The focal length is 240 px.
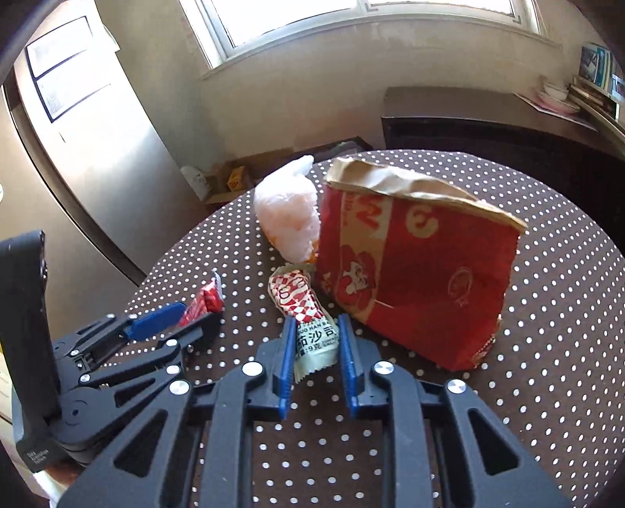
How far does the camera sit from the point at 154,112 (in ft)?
3.695

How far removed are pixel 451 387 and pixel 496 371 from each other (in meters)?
0.068

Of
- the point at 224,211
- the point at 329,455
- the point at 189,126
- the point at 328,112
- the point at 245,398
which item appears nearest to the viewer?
the point at 245,398

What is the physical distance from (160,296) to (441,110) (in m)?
0.711

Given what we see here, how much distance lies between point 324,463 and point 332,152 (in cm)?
94.5

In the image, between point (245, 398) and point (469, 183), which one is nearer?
point (245, 398)

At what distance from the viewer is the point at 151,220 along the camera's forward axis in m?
0.872

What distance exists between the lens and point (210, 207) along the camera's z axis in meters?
1.220

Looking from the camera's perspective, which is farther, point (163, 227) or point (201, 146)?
point (201, 146)

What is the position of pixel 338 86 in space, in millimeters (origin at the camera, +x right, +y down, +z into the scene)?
(110, -736, 865)

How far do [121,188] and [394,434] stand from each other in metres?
1.073

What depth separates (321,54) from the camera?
76.3 centimetres

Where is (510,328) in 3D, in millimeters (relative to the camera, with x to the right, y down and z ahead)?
(119, 44, 103)

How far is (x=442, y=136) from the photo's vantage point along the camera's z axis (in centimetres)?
49.8

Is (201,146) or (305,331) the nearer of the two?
(305,331)

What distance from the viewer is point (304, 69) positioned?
83.6 cm

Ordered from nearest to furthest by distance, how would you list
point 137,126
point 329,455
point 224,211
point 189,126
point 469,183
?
1. point 329,455
2. point 469,183
3. point 224,211
4. point 137,126
5. point 189,126

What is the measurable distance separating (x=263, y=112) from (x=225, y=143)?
338 mm

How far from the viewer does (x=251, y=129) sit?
3.777 feet

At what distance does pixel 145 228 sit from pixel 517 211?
3.706 ft

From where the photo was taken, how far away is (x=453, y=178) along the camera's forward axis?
0.186 m

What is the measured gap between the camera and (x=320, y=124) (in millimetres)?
1039

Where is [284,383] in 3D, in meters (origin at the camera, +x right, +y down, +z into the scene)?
(-0.010, 0.044, 0.073)
